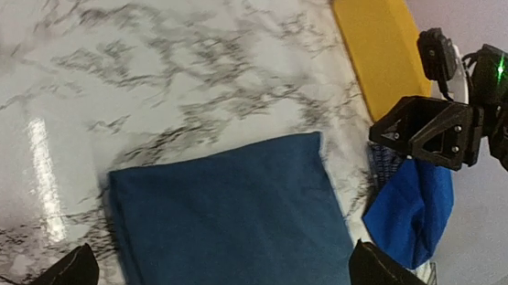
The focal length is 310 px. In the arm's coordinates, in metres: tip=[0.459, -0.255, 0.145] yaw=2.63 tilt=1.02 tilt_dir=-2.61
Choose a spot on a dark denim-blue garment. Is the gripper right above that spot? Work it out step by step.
Dark denim-blue garment: pixel (232, 235)
Spot straight below the gripper: (99, 242)
Offset right in the image ≈ 0.102 m
Offset up in the image ≈ 0.008 m
Image right, in the arm's axes = (cos(yaw), sin(yaw)) = (cos(2.63), sin(2.63)) = (-0.872, 0.490)
Image up, in the arm's axes = (-sin(yaw), cos(yaw)) = (-0.490, -0.872)
Move = offset right * image right + offset up * image up = 0.102 * (-0.872, 0.490) + 0.008 * (-0.490, -0.872) = (-0.093, 0.043) m
Target = tip + move = (0.459, -0.255) + (-0.093, 0.043) = (0.366, -0.212) m
Length of the move = sqrt((-0.093)^2 + 0.043^2) = 0.102 m
Lined up (within 0.02 m)? 0.102 >= 0.02, so no
